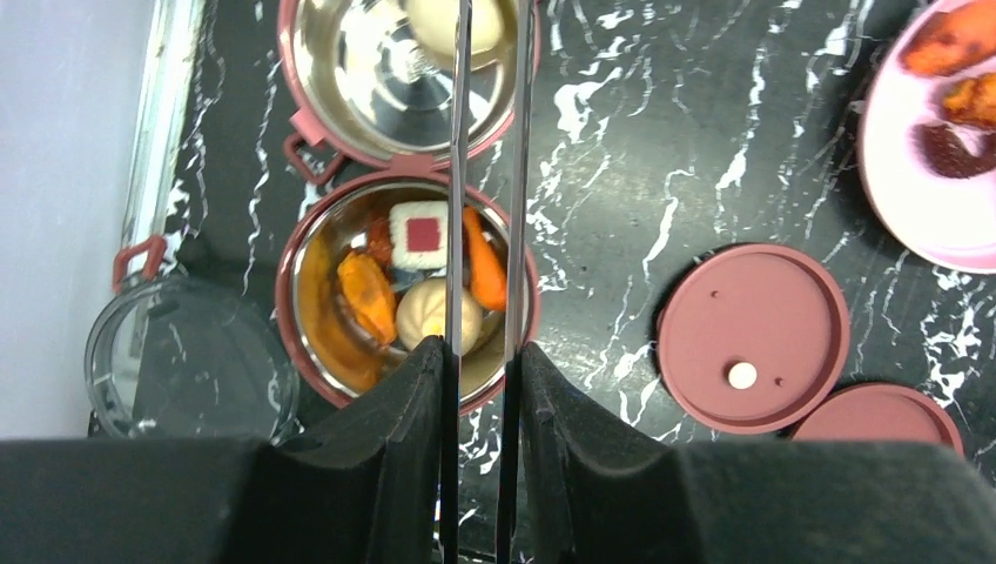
From the food at 423,302, which vertical direction in the image leads to the pink plate at 935,210? Say up or down.
up
Across the image, toward the food at 423,302, which way does the pink plate at 935,210 need to go? Left or right?
left
Advancing 30cm: do the gripper fingertips pass the pink plate at 935,210?
Yes
